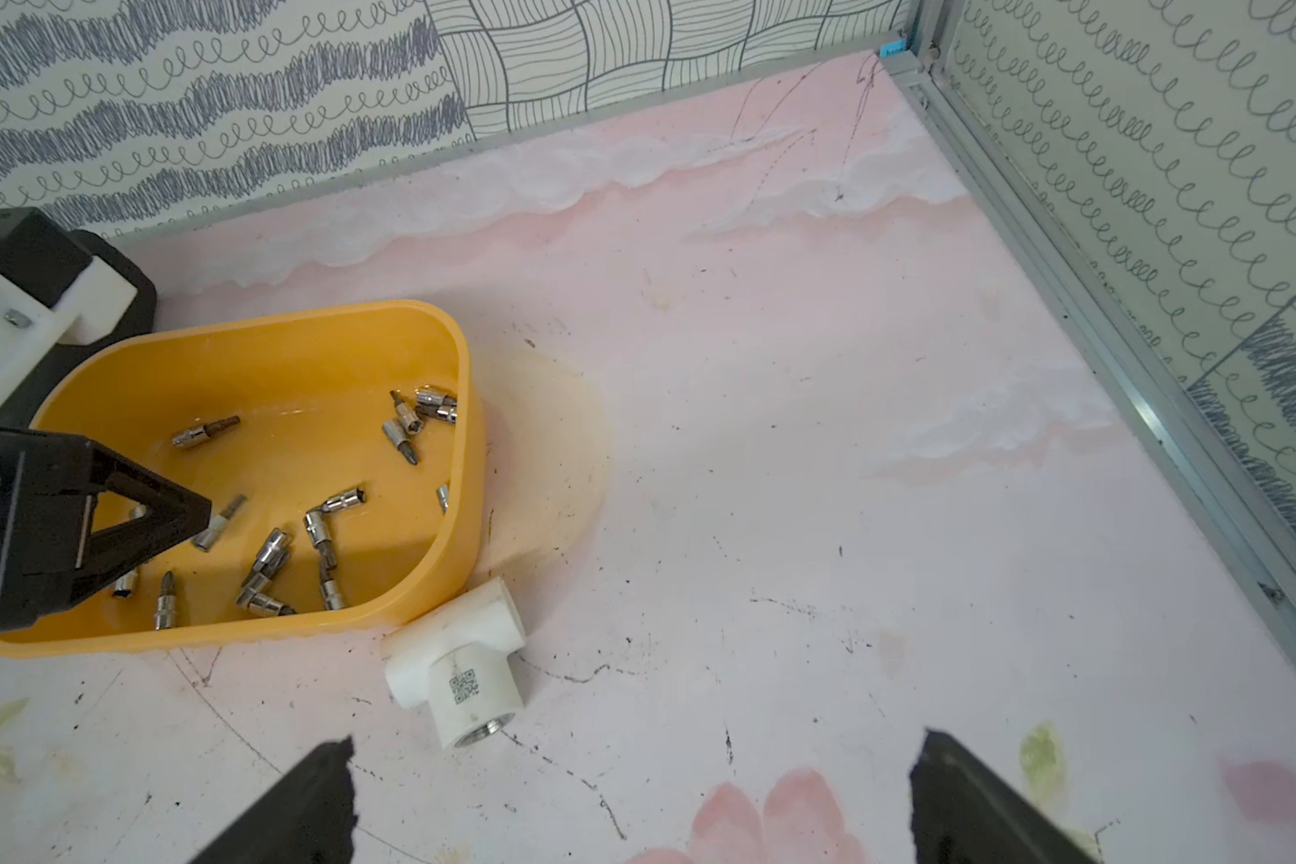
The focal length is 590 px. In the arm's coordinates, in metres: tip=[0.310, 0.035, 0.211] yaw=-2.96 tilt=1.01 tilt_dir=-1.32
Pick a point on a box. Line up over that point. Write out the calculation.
Box: at (342, 320)
Where the gripper would land: (680, 799)
Offset right in the picture: about -0.177 m
Offset up in the picture: about 0.215 m
Picture right, in the arm's axes = (cos(yaw), sin(yaw)) = (cos(-2.96), sin(-2.96)) = (-0.984, -0.181)
Picture up, in the arm's axes = (-sin(yaw), cos(yaw)) = (0.181, -0.984)
Move = offset right * picture right + offset up * picture up = -0.177 * (-0.984, -0.181) + 0.215 * (0.181, -0.984) = (0.213, -0.180) m
Goal = tip + move = (0.310, 0.035) + (0.213, -0.180) = (0.523, -0.145) m
Distance to move = sqrt(0.213^2 + (-0.180)^2) = 0.279 m
Already lined up (within 0.02 m)? 0.279 >= 0.02, so no
